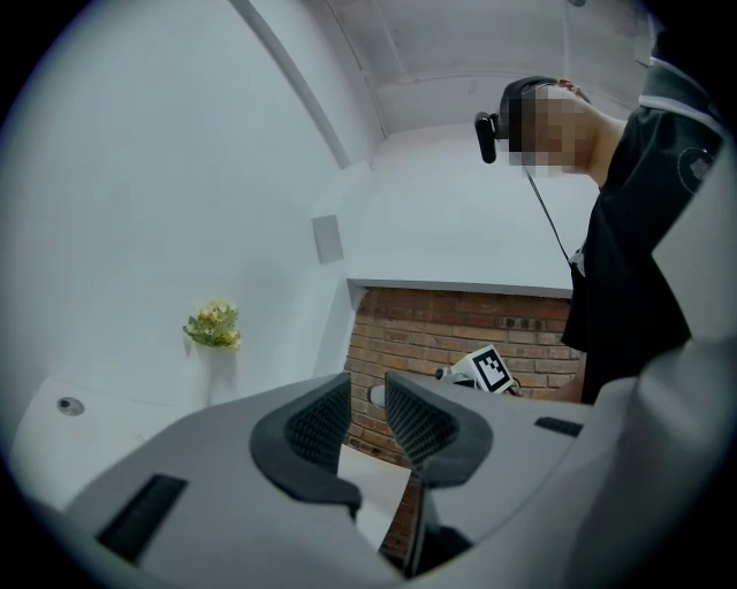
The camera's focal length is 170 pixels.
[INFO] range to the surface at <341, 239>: 0.766 m
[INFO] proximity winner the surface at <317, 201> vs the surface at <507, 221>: The surface at <507, 221>
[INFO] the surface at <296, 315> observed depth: 0.732 m
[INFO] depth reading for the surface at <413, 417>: 0.085 m
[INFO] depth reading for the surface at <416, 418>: 0.083 m
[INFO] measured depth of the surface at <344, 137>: 0.847 m
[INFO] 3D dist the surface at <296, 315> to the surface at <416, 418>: 0.735 m
